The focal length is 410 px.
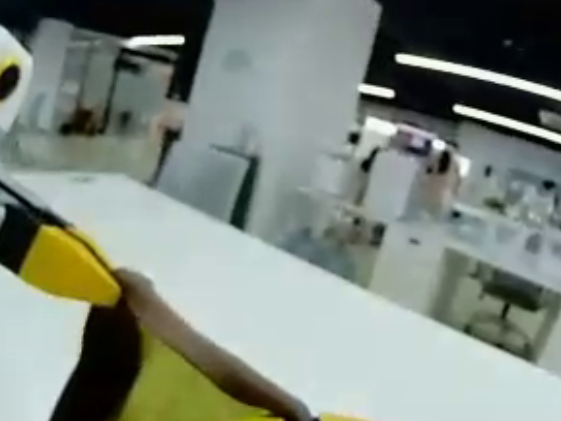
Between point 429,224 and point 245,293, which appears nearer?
point 245,293

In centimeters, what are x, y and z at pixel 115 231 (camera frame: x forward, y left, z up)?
(115.1, 48.8, -5.8)

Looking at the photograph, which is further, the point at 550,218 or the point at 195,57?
the point at 550,218

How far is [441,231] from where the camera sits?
7.963 feet

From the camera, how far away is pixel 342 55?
10.969 ft

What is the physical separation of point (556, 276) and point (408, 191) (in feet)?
3.485

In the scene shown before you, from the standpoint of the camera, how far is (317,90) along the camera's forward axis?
323.7 centimetres

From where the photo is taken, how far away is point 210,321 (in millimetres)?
795

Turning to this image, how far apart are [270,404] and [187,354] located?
0.126 feet

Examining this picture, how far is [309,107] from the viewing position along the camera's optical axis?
322.0cm

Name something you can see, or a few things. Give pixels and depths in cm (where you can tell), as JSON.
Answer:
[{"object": "white pillar", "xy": [270, 119], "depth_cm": 301.9}, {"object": "garment", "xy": [154, 410]}]

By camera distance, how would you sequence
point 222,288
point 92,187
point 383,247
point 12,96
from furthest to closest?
point 383,247 > point 92,187 > point 222,288 > point 12,96

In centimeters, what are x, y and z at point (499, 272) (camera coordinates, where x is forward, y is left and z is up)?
(297.3, -176.7, -48.6)

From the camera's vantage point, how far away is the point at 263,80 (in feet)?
10.105

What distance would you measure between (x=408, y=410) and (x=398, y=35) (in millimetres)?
4592

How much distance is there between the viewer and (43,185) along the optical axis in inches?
57.09

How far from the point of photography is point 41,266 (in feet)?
0.518

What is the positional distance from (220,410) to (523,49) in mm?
4467
